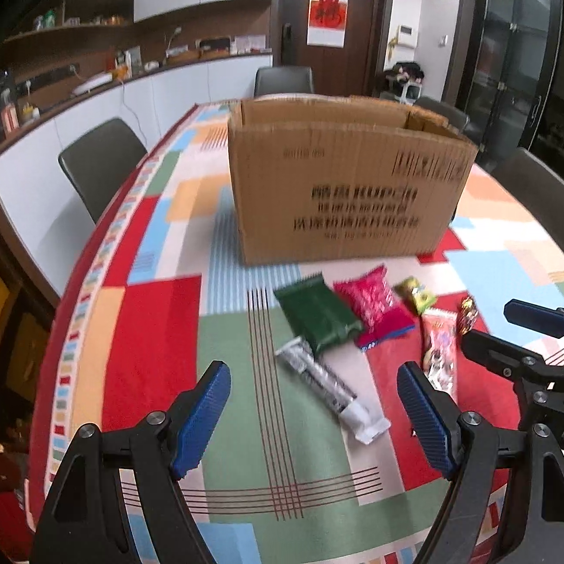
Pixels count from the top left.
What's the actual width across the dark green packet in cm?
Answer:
5.2
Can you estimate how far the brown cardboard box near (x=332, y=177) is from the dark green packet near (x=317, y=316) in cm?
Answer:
12.1
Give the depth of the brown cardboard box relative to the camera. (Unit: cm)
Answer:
21.1
